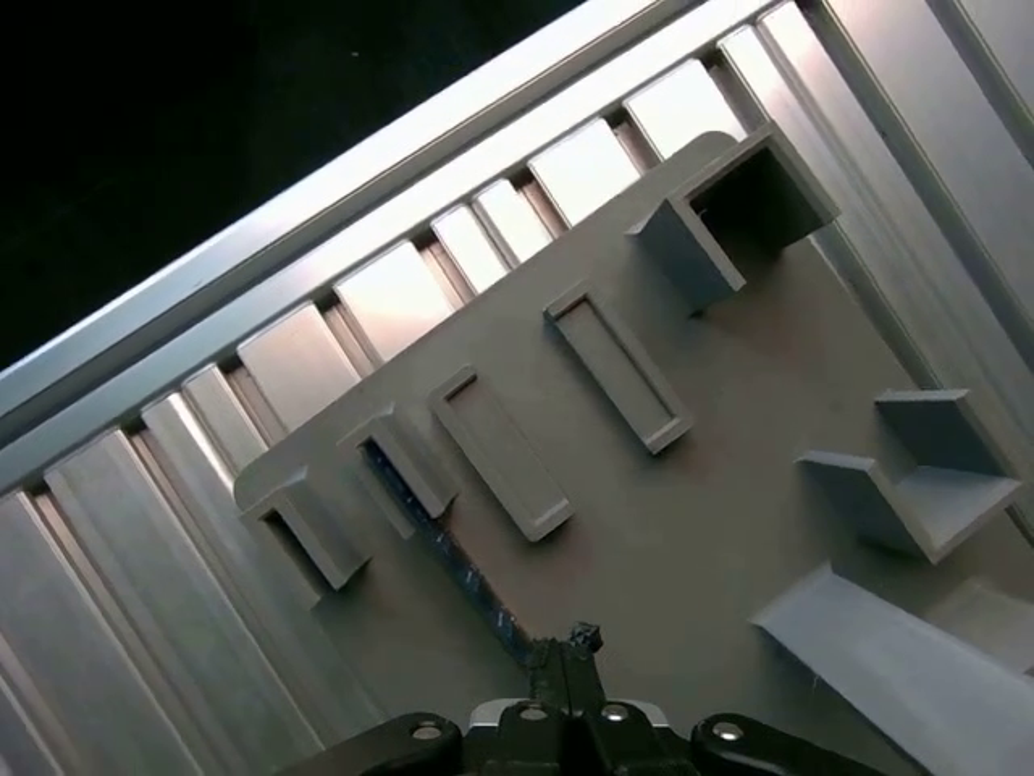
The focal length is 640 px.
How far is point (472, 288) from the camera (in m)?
0.22
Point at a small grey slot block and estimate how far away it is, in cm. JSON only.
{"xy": [598, 335], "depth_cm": 20.3}
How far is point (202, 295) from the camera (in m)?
0.22
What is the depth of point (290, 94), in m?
1.02
